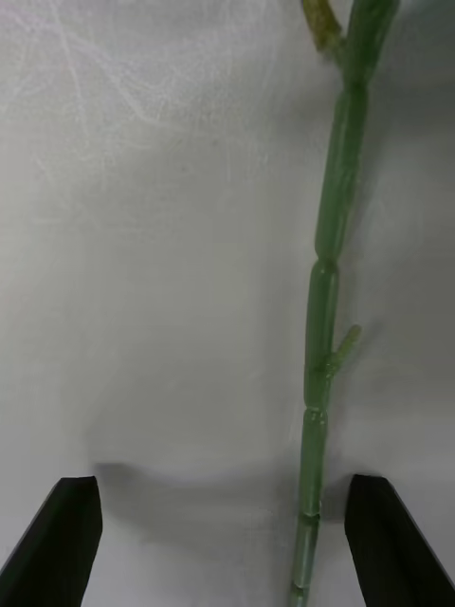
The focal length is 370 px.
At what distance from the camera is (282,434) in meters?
0.099

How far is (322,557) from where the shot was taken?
11.3 centimetres

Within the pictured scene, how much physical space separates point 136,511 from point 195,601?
0.144 ft

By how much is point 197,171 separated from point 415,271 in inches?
2.03

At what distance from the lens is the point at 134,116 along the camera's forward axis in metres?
0.075

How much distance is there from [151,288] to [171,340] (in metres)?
0.014

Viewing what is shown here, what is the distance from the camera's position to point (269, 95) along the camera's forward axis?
7.2 cm

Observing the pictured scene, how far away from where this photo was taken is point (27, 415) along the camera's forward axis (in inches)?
4.16

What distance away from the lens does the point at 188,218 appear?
8.1cm

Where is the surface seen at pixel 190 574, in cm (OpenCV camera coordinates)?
(-1.2, 9.0, 12.2)

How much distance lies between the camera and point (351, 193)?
7.5 cm

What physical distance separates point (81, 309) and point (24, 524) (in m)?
0.083

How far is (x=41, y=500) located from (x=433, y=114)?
5.77 inches

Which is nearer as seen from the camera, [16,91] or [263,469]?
[16,91]

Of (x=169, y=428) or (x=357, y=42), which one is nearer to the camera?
(x=357, y=42)

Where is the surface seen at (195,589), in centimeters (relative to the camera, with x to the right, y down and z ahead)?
(-1.0, 9.7, 12.4)

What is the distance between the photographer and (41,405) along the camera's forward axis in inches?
4.08

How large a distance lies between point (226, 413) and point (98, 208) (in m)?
0.060

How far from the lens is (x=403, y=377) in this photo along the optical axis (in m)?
0.089

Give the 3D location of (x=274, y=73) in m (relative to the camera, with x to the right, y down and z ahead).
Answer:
(0.009, -0.044, 0.070)
